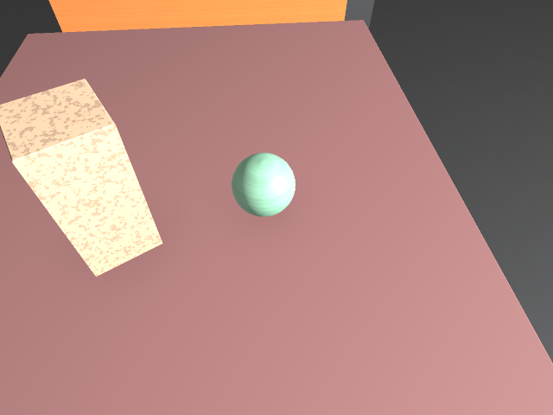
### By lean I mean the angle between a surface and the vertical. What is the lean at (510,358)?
90°

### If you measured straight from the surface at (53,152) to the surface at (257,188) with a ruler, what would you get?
5.7 inches

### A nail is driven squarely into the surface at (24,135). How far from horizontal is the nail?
90°

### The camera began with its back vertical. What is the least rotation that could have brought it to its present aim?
51°

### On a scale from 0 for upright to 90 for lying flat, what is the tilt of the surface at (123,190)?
0°

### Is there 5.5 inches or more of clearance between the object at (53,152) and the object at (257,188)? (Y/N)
N

